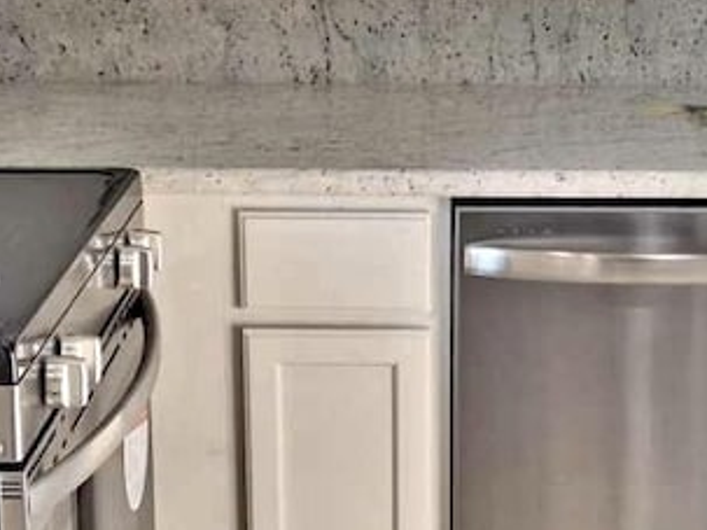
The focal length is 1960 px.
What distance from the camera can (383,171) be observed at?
7.80ft

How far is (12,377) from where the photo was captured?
163 centimetres

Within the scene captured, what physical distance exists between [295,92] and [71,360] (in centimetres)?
114

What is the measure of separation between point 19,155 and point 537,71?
2.66ft

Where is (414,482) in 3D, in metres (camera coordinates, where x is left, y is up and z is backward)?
(-0.08, -0.27, -2.48)

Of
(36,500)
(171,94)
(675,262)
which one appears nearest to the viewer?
(36,500)

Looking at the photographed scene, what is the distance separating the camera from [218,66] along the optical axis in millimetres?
2889

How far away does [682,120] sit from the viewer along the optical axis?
2.63m

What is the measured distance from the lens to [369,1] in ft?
9.36

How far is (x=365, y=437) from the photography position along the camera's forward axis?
8.09 ft

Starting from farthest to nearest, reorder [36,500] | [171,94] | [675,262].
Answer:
[171,94] > [675,262] > [36,500]

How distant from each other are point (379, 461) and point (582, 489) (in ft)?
0.84

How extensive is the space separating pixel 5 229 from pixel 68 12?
3.11 ft

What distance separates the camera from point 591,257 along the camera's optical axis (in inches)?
92.7

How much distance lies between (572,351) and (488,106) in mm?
457

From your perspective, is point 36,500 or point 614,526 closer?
point 36,500

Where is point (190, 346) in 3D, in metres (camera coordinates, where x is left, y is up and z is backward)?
(0.20, -0.10, -2.45)

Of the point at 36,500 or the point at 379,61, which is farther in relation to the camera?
the point at 379,61

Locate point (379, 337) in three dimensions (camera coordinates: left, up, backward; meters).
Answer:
(-0.03, -0.09, -2.43)

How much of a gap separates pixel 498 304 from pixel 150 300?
1.54ft

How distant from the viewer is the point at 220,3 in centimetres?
287

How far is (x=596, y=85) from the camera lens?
9.35ft

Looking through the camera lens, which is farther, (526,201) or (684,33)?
(684,33)
